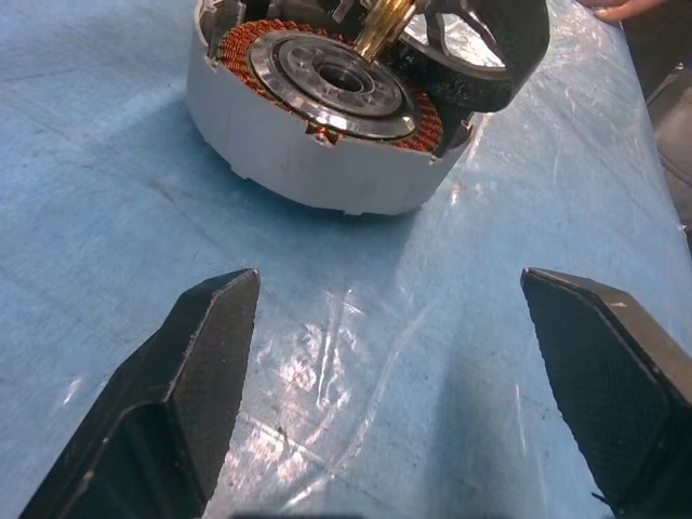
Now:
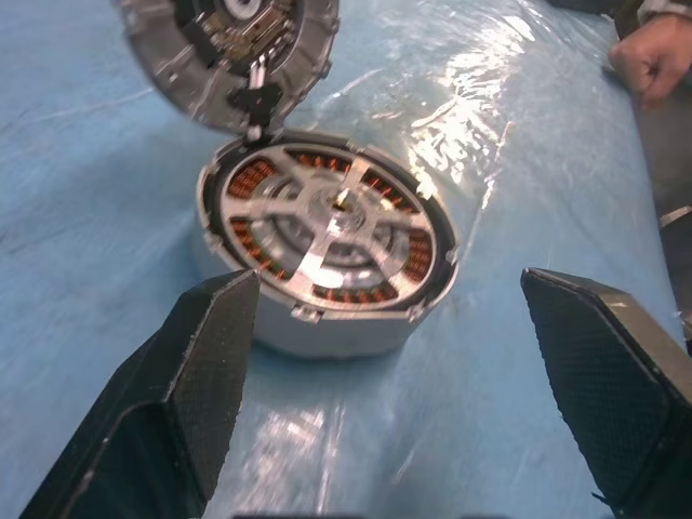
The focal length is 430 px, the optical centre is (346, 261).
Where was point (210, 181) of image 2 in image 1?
[207, 18]
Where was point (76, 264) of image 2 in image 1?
[56, 106]
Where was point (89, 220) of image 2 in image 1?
[70, 69]
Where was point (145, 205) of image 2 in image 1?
[133, 65]
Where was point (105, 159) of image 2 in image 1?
[88, 19]
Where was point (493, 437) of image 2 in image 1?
[508, 307]
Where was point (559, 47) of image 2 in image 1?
out of view
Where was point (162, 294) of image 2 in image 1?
[153, 144]
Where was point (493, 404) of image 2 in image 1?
[507, 279]
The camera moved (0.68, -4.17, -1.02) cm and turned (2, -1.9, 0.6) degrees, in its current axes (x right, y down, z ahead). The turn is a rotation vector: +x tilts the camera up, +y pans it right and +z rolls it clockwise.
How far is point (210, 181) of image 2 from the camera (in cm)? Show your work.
In image 1: (207, 18)
Lens distortion: small
Without the rotation = (207, 18) rotated by (-2, 1.9, -0.6) degrees = (223, 41)
Disparity in y = 41 − 181 = -140 px
Pixels from centre = 41 − 261 = -220 px
Depth = (focal length × move down − pixels from centre × move ahead) / disparity = (430 × (-4.17) − (-220) × (-1.02)) / (-140) = (-1793.1 − 224.4) / (-140) = -2017.5 / (-140) = 14.4 cm
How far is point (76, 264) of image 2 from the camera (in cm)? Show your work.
In image 1: (56, 106)
Lens distortion: small
Without the rotation = (56, 106) rotated by (-2, 1.9, -0.6) degrees = (78, 129)
Disparity in y = 129 − 264 = -135 px
Pixels from centre = 129 − 261 = -132 px
Depth = (focal length × move down − pixels from centre × move ahead) / disparity = (430 × (-4.17) − (-132) × (-1.02)) / (-135) = (-1793.1 − 134.64) / (-135) = -1927.74 / (-135) = 14.3 cm
